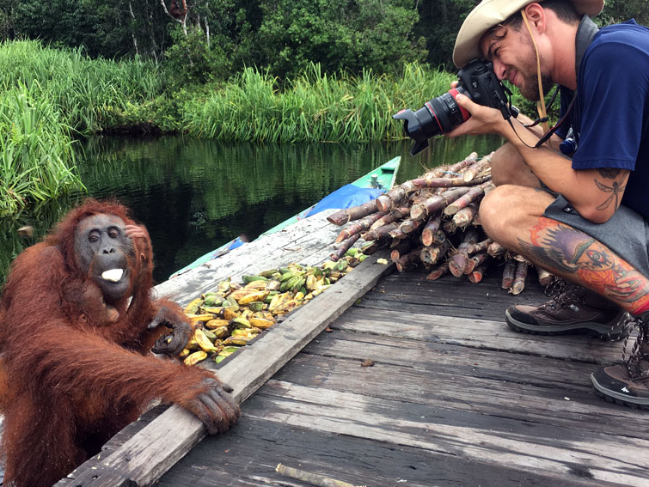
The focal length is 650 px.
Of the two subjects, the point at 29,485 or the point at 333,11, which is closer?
the point at 29,485

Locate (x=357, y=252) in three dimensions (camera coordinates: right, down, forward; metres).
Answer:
(0.24, 0.06, 4.94)

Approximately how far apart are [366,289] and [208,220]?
6.66 metres

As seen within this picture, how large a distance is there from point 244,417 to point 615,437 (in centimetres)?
115

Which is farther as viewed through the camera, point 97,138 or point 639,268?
point 97,138

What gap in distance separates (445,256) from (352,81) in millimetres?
15567

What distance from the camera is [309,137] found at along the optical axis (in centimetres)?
1576

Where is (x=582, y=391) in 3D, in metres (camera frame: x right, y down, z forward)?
(0.89, 0.51, 2.30)

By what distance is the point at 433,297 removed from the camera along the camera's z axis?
11.1 feet

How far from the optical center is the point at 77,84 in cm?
1734

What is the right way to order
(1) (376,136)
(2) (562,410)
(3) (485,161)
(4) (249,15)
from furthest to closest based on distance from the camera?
(4) (249,15) > (1) (376,136) > (3) (485,161) > (2) (562,410)

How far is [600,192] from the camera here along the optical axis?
224cm

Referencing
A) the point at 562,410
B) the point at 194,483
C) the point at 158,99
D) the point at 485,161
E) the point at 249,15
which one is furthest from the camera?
the point at 249,15

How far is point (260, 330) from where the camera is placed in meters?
3.83

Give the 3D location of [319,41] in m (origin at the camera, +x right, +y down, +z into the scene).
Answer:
(-0.16, -5.80, 18.80)

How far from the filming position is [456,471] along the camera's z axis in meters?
1.82

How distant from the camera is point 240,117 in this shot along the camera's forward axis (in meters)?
16.4

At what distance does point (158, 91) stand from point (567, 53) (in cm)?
1914

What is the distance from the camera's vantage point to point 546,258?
2432 mm

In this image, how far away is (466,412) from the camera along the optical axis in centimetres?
216

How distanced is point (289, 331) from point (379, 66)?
1775cm

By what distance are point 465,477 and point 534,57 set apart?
1448 millimetres

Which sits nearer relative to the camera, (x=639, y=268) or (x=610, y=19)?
(x=639, y=268)
